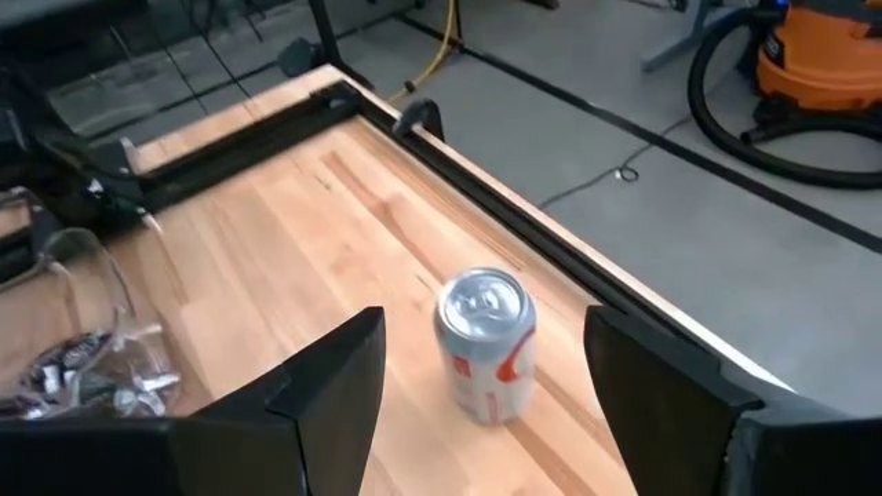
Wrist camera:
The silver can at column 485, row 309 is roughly 59 millimeters across.
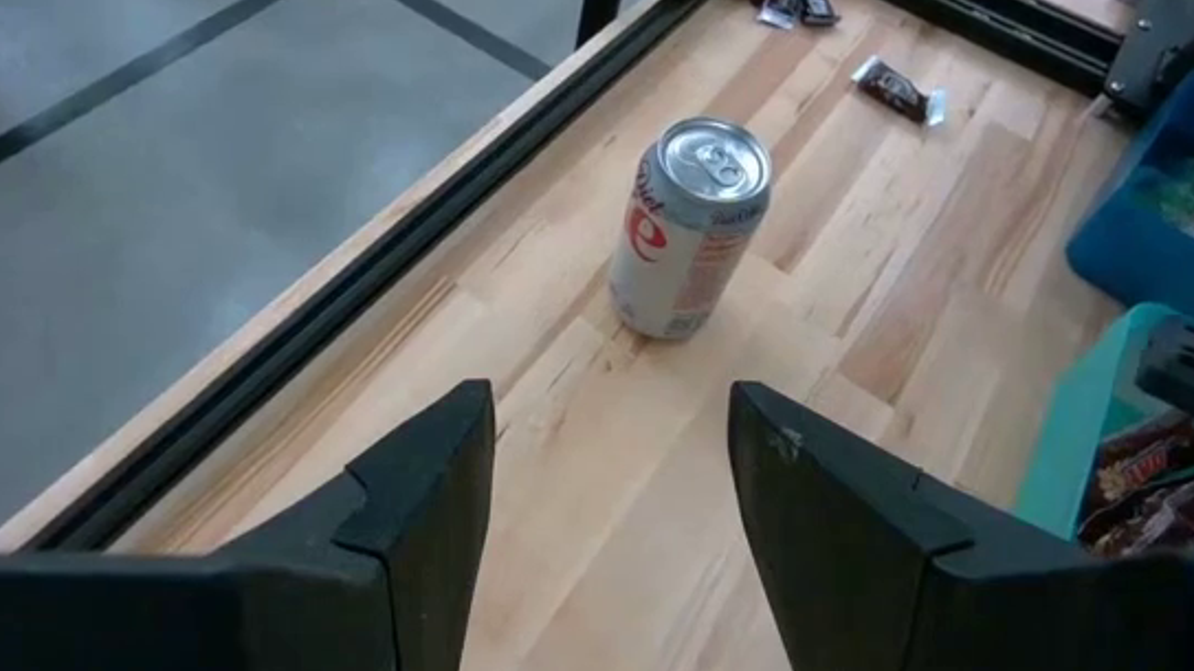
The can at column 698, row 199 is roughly 60 millimeters across.
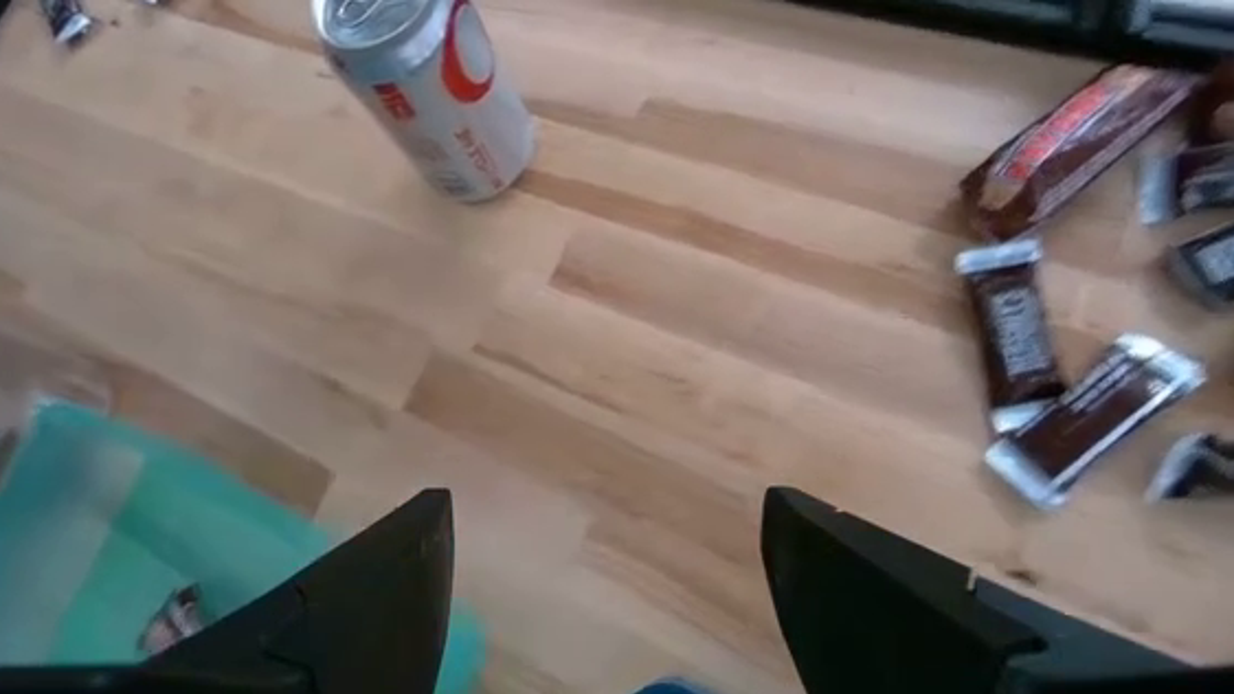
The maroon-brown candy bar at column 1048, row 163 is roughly 34 millimeters across.
